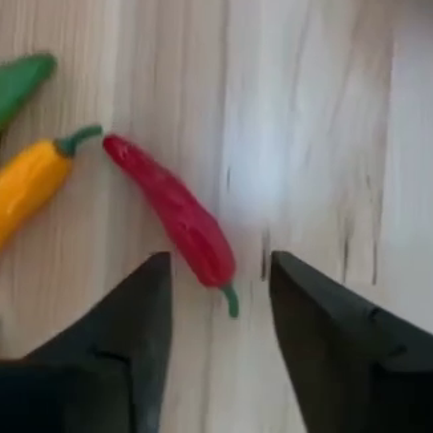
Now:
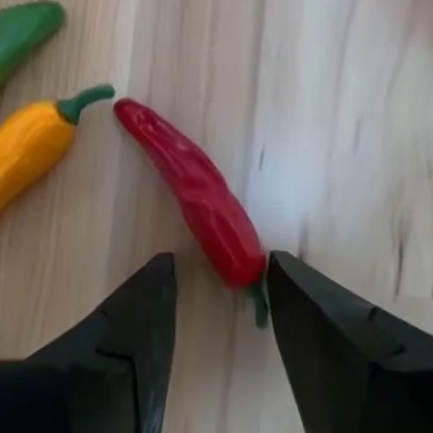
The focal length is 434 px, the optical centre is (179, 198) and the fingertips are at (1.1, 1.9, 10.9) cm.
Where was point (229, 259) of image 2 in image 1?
[204, 265]
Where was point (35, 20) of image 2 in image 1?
[32, 71]
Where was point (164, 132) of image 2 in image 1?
[145, 163]
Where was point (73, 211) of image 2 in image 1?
[73, 226]
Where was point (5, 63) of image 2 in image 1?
[9, 109]
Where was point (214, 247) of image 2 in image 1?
[192, 256]
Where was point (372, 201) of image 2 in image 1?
[321, 208]
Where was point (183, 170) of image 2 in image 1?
[163, 195]
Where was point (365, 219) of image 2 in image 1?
[316, 223]
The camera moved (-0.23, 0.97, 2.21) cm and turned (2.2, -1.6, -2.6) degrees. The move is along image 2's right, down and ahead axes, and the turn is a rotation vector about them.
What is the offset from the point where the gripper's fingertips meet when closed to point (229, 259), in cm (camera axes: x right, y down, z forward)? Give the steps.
In image 1: (204, 265)
Lens distortion: small
Corrected for the turn = (204, 265) rotated by (-2.2, 1.6, 2.6) degrees = (213, 284)
Shift in y = 284 - 259 = 25 px
Pixels from centre = 284 - 198 = 86 px
Depth = (focal length * move down - pixels from centre * move ahead) / shift = (434 * 0.97 - 86 * 2.21) / 25 = (420.98 - 190.06) / 25 = 230.92 / 25 = 9.2 cm
Right of the camera = (x - centre x) * depth / focal length = (229 - 179) * 9.2 / 434 = 1.1 cm
Down from the camera = (y - centre y) * depth / focal length = (259 - 198) * 9.2 / 434 = 1.3 cm
Offset = (right, down, depth) - fingertips = (1.1, 1.3, 9.2) - (1.1, 1.9, 10.9) = (0.0, -0.6, -1.7) cm
Would closing now pinch that exact spot? maybe
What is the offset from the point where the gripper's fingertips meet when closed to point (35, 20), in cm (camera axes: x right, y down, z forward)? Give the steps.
In image 1: (32, 71)
Lens distortion: small
Corrected for the turn = (32, 71) rotated by (-2.2, 1.6, 2.6) degrees = (52, 84)
Shift in y = 84 - 20 = 64 px
Pixels from centre = 84 - 198 = -114 px
Depth = (focal length * move down - pixels from centre * move ahead) / shift = (434 * 0.97 - (-114) * 2.21) / 64 = (420.98 - (-251.94)) / 64 = 672.92 / 64 = 10.5 cm
Right of the camera = (x - centre x) * depth / focal length = (35 - 179) * 10.5 / 434 = -3.5 cm
Down from the camera = (y - centre y) * depth / focal length = (20 - 198) * 10.5 / 434 = -4.3 cm
Offset = (right, down, depth) - fingertips = (-3.5, -4.3, 10.5) - (1.1, 1.9, 10.9) = (-4.6, -6.2, -0.4) cm
Would closing now pinch that exact spot? no
